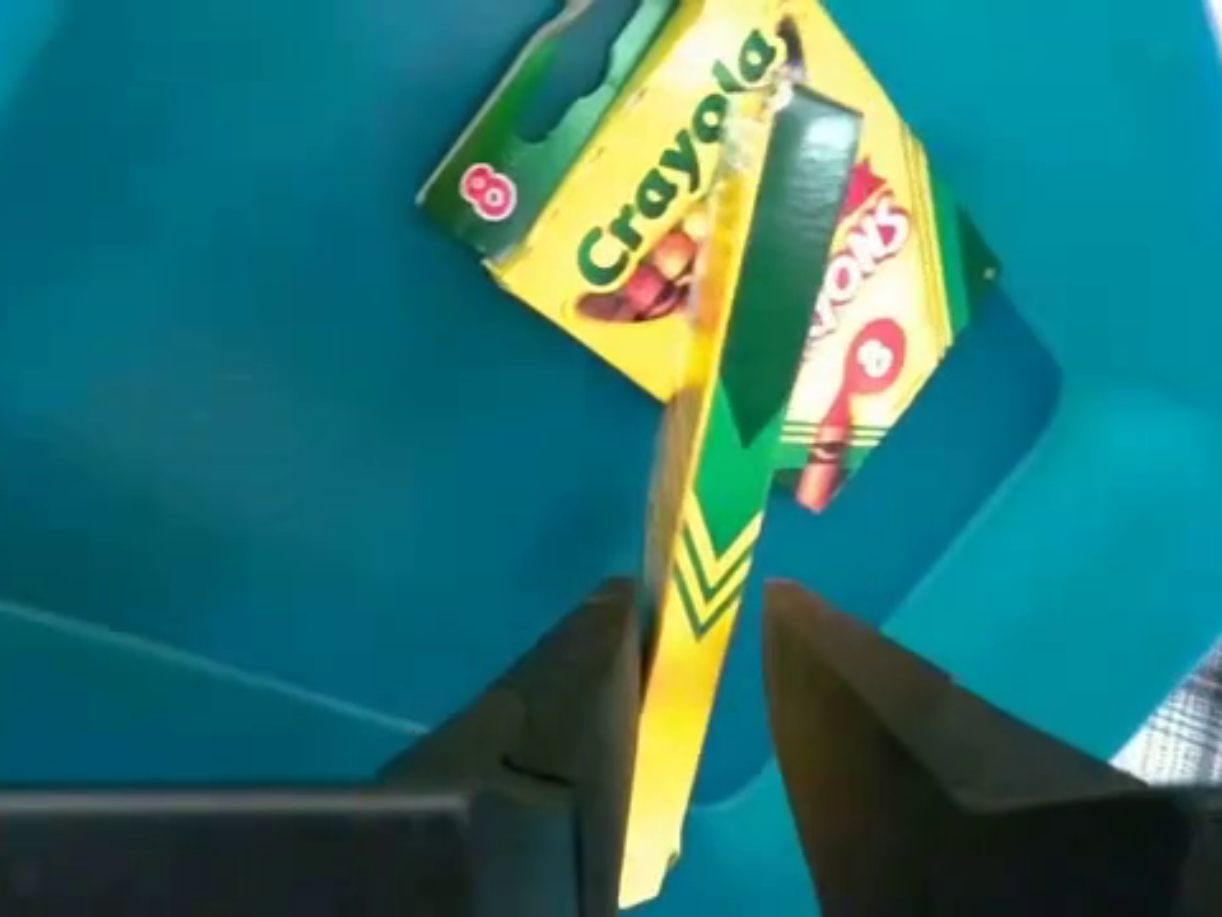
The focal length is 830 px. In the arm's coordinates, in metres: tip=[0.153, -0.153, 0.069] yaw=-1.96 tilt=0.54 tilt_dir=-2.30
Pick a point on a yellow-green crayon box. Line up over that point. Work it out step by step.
Yellow-green crayon box: pixel (701, 485)
Spot straight below the gripper: (505, 409)
Error right in the picture ≈ -0.005 m (measured parallel to the ground, though from here the point appears right of the landing spot)
Error up in the picture ≈ 0.024 m (measured parallel to the ground, though from here the point appears below the landing spot)
Picture right, in the arm's axes = (cos(yaw), sin(yaw)) = (cos(-1.96), sin(-1.96)) = (-0.379, -0.925)
Picture up, in the arm's axes = (-sin(yaw), cos(yaw)) = (0.925, -0.379)
Move = error right × picture right + error up × picture up = -0.005 × (-0.379, -0.925) + 0.024 × (0.925, -0.379) = (0.024, -0.004) m
Target = tip + move = (0.153, -0.153) + (0.024, -0.004) = (0.177, -0.157) m
Length of the move = √(0.024² + (-0.004)²) = 0.024 m
Lined up to begin with (within 0.02 m)? 0.024 ≥ 0.02, so no
